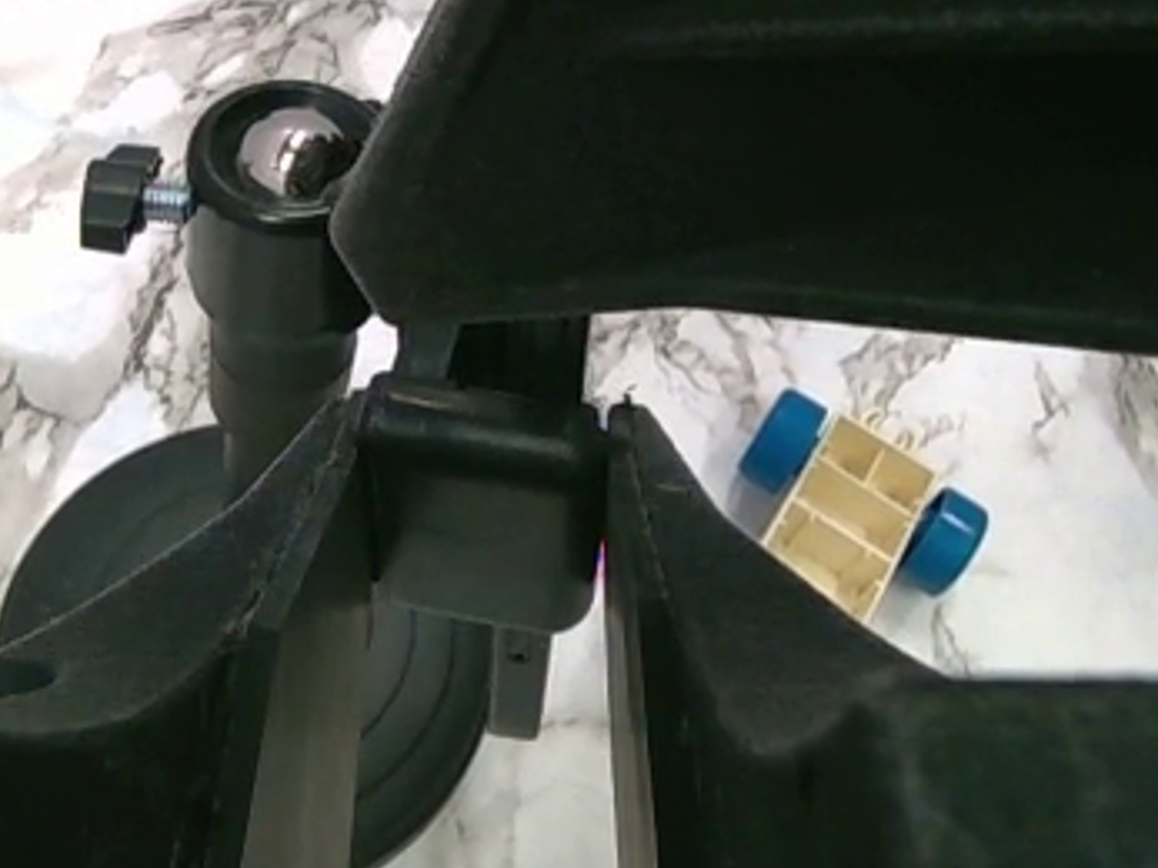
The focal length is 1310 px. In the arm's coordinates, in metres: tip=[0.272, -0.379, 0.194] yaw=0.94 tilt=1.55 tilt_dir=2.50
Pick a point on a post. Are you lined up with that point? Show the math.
Post: pixel (275, 245)
Going straight down, the gripper lands at: (493, 441)
Gap right in the picture ≈ -0.027 m
Gap up in the picture ≈ 0.024 m
Picture right, in the arm's axes = (cos(yaw), sin(yaw)) = (cos(0.94), sin(0.94)) = (0.590, 0.808)
Picture up, in the arm's axes = (-sin(yaw), cos(yaw)) = (-0.808, 0.590)
Move = gap right · picture right + gap up · picture up = -0.027 · (0.590, 0.808) + 0.024 · (-0.808, 0.590) = (-0.035, -0.008) m
Goal = tip + move = (0.272, -0.379) + (-0.035, -0.008) = (0.237, -0.387) m
Length of the move = √((-0.035)² + (-0.008)²) = 0.036 m
Lined up (within 0.02 m)? 0.036 ≥ 0.02, so no
